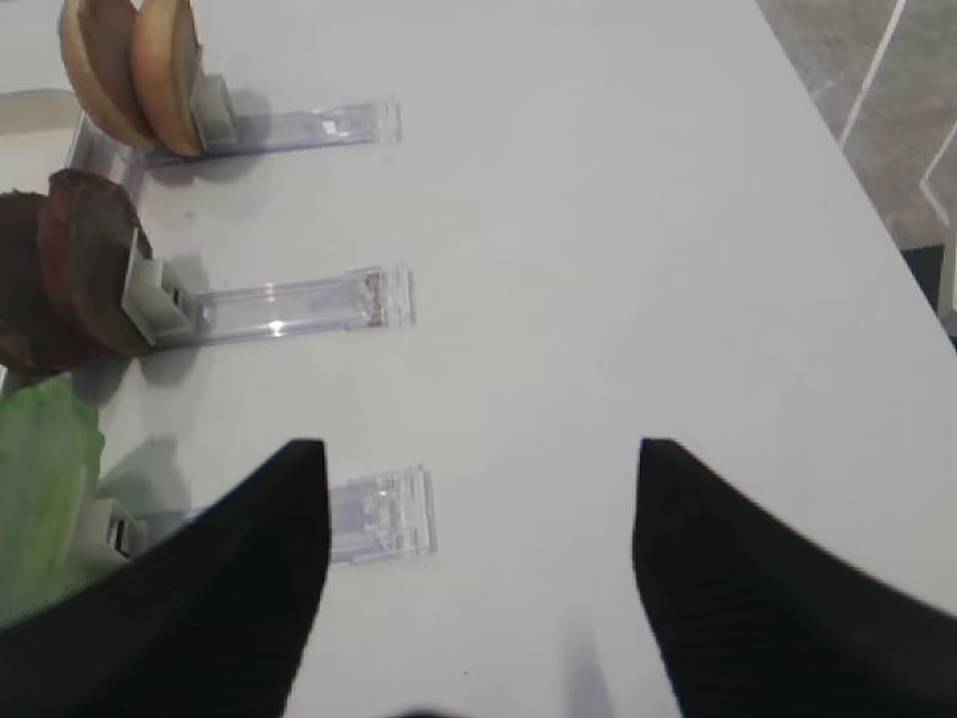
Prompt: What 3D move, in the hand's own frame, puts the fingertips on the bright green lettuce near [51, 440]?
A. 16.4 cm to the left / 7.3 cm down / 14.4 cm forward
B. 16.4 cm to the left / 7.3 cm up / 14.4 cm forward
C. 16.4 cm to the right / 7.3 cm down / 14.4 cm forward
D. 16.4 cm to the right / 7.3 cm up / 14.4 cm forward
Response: A

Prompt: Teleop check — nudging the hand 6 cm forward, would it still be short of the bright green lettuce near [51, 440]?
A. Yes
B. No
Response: A

